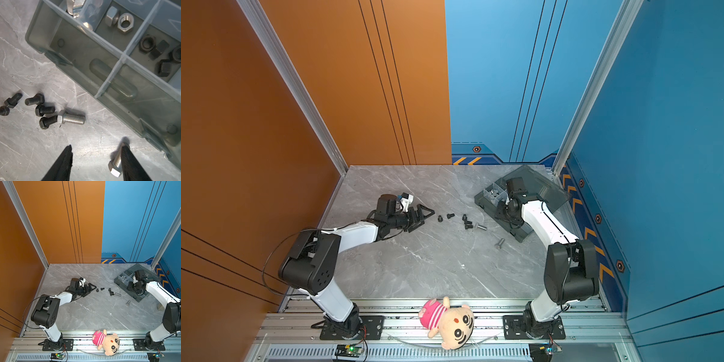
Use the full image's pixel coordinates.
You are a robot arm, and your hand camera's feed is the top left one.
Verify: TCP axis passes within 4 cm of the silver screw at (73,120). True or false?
false
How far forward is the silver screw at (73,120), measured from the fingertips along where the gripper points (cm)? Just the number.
9.3
